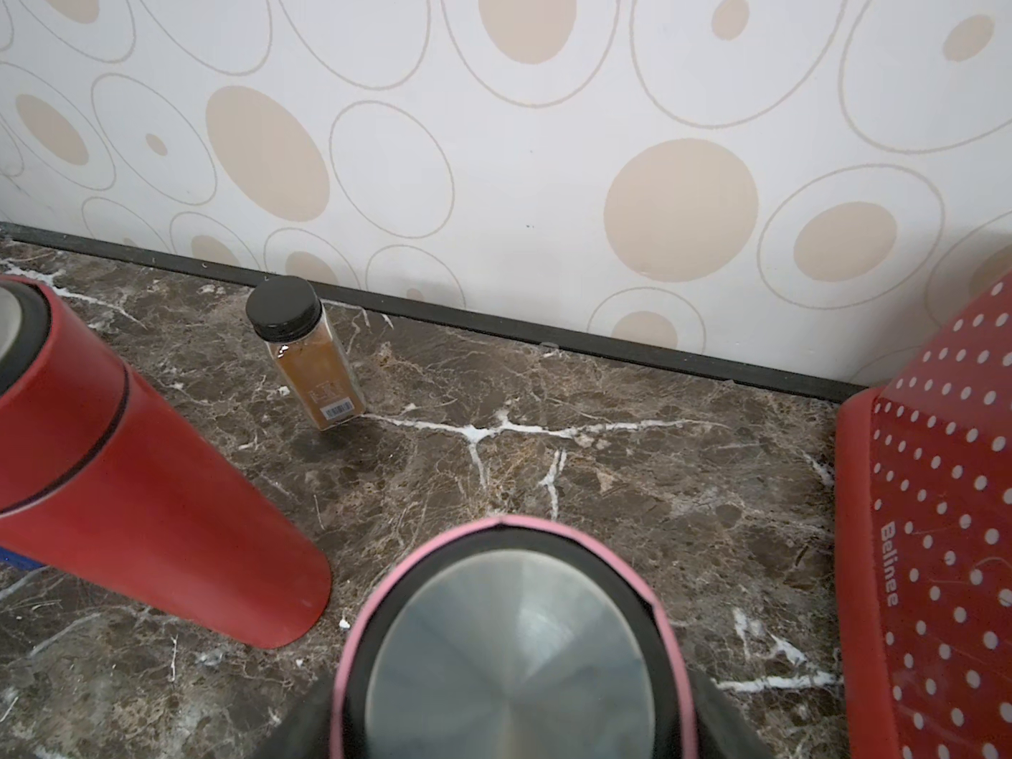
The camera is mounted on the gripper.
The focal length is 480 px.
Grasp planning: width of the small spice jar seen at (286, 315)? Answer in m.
Approximately 0.040 meters
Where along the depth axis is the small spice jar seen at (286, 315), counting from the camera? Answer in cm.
Approximately 29.4 centimeters
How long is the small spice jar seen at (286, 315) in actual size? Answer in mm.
Approximately 108 millimeters
